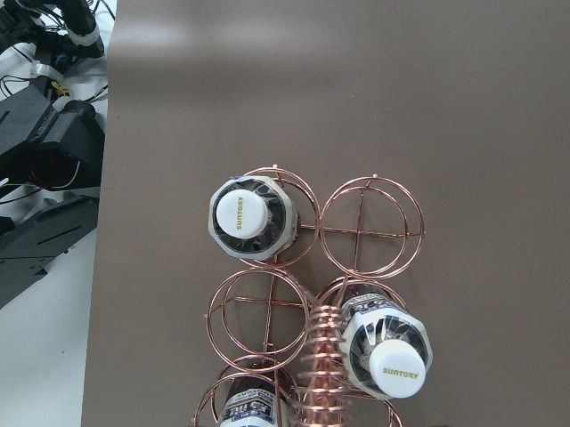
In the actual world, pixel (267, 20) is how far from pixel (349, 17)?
It comes to 9.6 cm.
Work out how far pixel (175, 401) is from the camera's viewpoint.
Looks like 45.9 cm.
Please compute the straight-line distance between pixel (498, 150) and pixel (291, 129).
~23.1 cm
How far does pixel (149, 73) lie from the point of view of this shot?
Approximately 48.9 cm.
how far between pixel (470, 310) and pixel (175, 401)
33.8 cm
